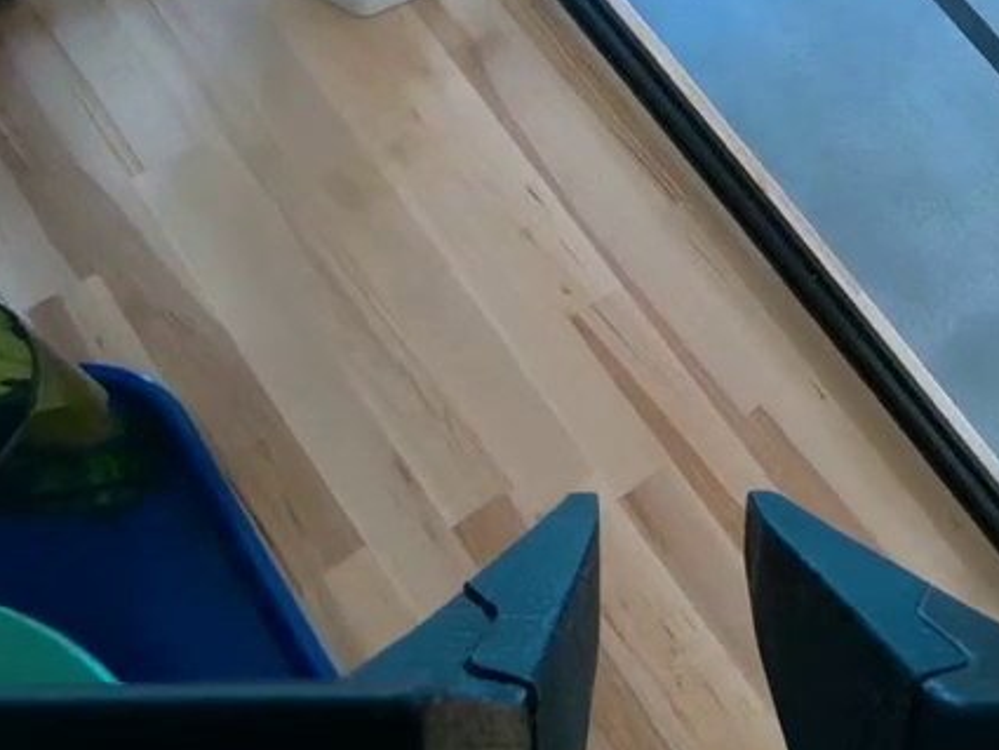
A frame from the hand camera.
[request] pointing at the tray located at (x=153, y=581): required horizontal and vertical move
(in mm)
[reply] Move 260 millimeters to the left and 188 millimeters down to align with the tray.
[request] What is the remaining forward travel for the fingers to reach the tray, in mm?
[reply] Around 258 millimeters forward.
